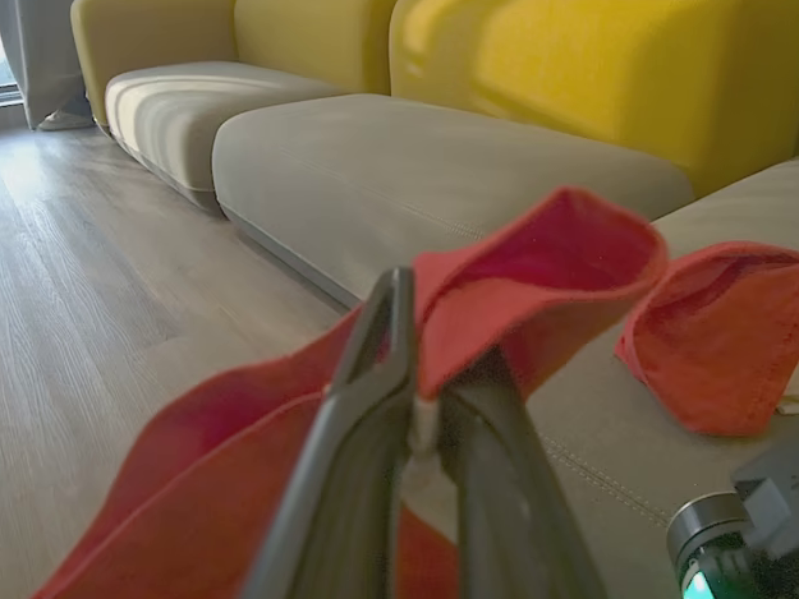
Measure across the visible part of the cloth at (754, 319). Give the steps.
Physical span ≈ 13.2 cm
Edge pixels: (742, 241), (769, 416)
Apparent span = √((769 - 742)² + (416 - 241)²) = 177 px
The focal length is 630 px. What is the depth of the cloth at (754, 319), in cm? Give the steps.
Depth = focal length · physical span / apparent span = 630 · 13.2 / 177 = 47.0 cm
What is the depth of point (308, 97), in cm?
185.6
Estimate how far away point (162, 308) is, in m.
1.404
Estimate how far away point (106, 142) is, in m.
2.823
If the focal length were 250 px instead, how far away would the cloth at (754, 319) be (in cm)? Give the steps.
Depth = focal length · physical span / apparent span = 250 · 13.2 / 177 = 18.6 cm
